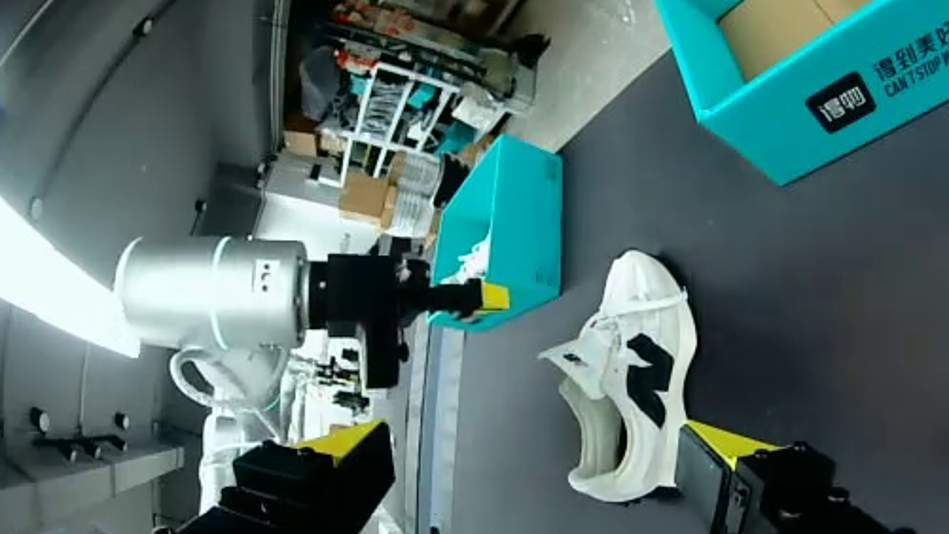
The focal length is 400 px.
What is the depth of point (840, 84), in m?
0.207
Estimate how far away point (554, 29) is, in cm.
330.0
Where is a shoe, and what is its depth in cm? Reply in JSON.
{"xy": [624, 377], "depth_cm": 37.8}
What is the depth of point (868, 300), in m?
0.246
